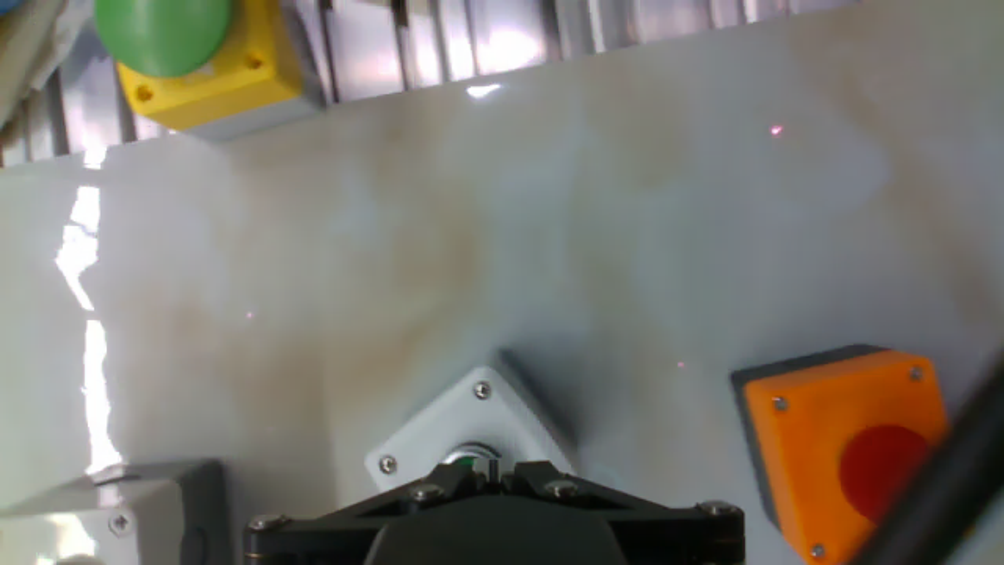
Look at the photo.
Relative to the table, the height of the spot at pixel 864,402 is 63 millimeters.
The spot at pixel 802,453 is 62 millimeters above the table.
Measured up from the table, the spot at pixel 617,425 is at 0 millimeters.
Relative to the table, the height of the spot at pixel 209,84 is 65 millimeters.
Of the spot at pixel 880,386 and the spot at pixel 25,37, the spot at pixel 880,386 is higher.
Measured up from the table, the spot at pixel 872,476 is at 83 millimeters.
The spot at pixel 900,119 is 0 millimeters above the table.
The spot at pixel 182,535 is 48 millimeters above the table.
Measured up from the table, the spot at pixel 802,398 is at 61 millimeters.
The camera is 373 millimeters above the table.
